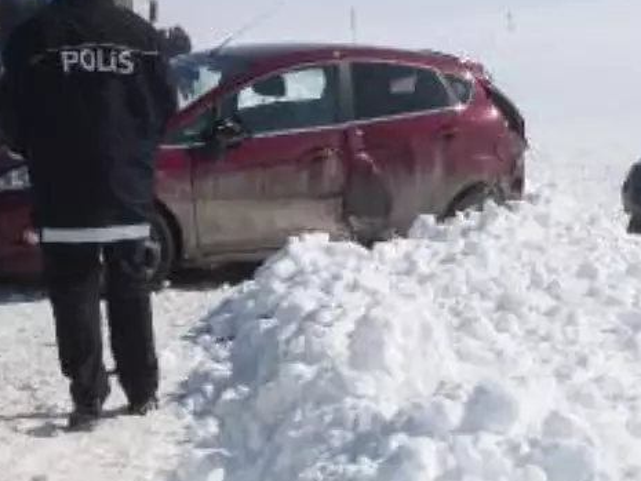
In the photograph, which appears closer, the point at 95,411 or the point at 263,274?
the point at 95,411

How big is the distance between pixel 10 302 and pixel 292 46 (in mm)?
2790

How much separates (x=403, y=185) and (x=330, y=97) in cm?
79

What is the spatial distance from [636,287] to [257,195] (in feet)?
9.88

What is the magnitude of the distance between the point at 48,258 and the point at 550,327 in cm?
259

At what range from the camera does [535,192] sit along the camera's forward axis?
1364 centimetres

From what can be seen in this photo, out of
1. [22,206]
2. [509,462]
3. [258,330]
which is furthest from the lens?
[22,206]

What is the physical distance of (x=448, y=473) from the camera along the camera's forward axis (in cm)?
572

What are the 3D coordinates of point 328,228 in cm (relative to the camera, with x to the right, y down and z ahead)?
(6, -8, 1191)

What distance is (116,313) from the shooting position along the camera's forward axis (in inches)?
291

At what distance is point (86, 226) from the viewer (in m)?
7.12

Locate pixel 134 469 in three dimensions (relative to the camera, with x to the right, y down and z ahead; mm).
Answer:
(-699, 861, 6780)

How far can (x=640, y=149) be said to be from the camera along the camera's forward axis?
35.9 meters

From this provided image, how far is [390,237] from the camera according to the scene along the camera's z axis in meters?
12.0

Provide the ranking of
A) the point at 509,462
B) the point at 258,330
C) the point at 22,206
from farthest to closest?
1. the point at 22,206
2. the point at 258,330
3. the point at 509,462

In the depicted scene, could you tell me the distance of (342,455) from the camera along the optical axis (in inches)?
248

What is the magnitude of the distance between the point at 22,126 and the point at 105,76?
15.9 inches

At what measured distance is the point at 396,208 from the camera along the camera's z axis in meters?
12.1

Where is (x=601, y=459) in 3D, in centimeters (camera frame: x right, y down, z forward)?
(91, 71, 575)

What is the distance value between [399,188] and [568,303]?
3198 mm

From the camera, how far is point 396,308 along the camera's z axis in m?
7.93

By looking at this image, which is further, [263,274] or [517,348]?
[263,274]

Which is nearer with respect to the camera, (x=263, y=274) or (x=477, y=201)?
(x=263, y=274)
